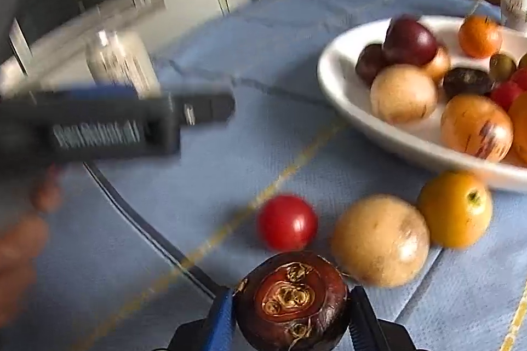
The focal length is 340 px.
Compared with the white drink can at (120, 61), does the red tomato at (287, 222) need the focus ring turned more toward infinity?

no

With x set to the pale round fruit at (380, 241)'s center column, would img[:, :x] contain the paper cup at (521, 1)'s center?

no

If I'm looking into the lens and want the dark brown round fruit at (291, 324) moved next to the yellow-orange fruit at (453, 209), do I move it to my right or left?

left

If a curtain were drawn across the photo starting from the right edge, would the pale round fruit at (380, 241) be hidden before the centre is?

yes

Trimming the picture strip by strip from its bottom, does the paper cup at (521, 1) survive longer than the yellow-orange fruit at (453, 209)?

yes

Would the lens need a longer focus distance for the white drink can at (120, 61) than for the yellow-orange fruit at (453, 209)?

yes

